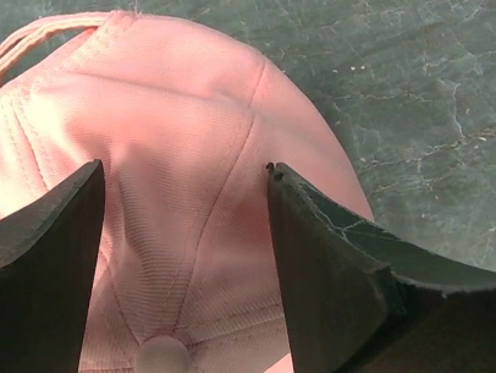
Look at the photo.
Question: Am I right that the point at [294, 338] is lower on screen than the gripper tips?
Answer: yes

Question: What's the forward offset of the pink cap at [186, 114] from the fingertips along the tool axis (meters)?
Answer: 0.022 meters

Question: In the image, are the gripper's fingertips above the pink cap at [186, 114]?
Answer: no

